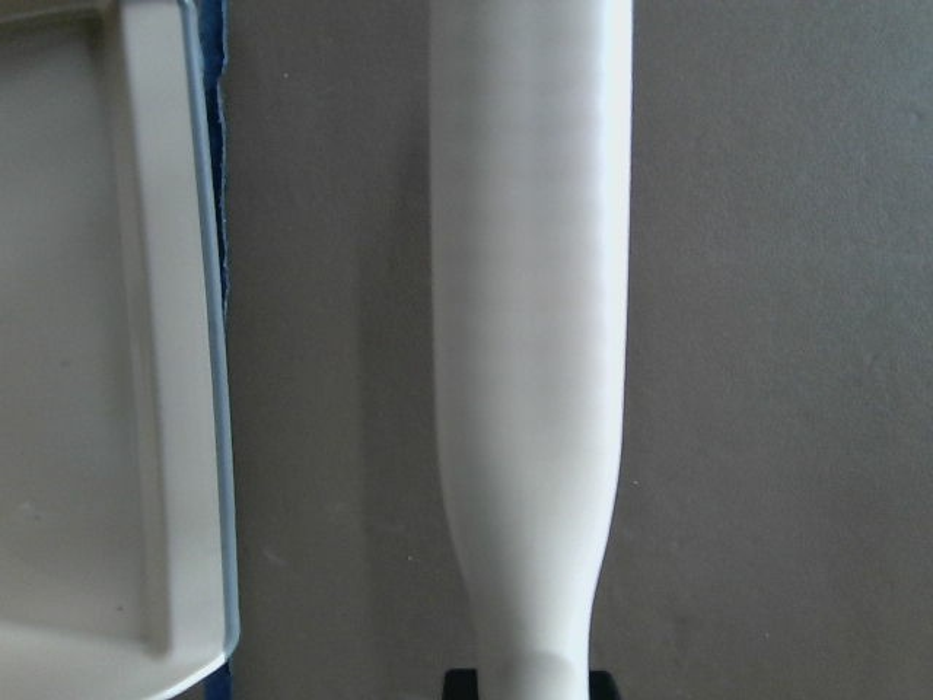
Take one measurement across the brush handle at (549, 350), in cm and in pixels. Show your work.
Real size ≈ 3.3 cm
Opposite edges: (435, 350), (623, 350)
Size in pixels = 623 − 435 = 188 px
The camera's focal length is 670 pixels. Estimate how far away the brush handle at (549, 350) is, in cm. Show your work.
Depth = focal length × real size / size in pixels = 670 × 3.3 / 188 = 11.8 cm
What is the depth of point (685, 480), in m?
0.235
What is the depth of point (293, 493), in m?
0.238
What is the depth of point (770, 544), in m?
0.236
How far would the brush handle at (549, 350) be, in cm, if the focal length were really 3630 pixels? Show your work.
Depth = focal length × real size / size in pixels = 3630 × 3.3 / 188 = 63.7 cm
